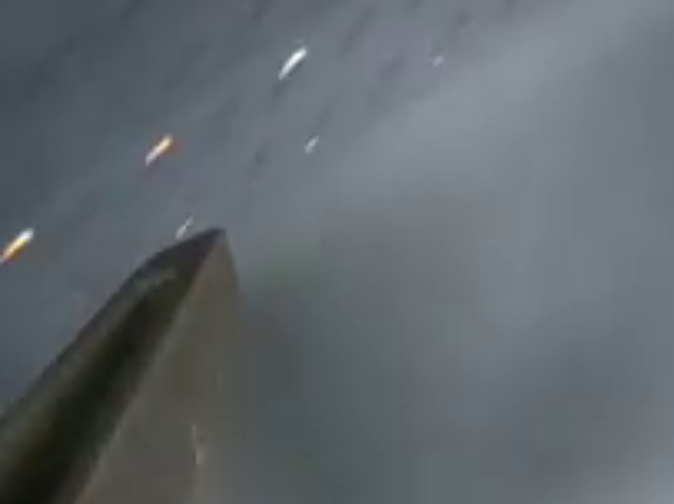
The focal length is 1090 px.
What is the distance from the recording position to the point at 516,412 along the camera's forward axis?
11.85 inches

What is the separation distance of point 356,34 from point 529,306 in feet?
0.34

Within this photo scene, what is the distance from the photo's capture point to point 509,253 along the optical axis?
0.33 metres

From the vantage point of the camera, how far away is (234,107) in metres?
0.36

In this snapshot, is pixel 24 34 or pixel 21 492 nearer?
pixel 21 492

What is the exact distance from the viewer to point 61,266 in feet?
1.23

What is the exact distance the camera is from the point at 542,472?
0.948ft

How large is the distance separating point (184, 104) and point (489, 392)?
129 millimetres

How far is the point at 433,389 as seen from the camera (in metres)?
0.32

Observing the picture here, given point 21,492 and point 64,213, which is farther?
point 64,213

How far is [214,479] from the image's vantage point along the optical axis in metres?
0.33

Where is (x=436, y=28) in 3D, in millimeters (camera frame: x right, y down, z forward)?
(34, -73, 364)

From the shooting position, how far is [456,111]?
36.7 cm

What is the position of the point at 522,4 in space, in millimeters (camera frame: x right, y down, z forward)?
(64, -84, 369)

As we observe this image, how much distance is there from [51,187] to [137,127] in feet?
0.10

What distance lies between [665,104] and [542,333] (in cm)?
8.6

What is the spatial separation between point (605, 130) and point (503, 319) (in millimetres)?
71

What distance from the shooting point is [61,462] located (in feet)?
0.33

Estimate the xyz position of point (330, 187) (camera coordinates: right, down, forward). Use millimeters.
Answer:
(0, -21, 372)

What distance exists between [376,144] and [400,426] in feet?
0.34
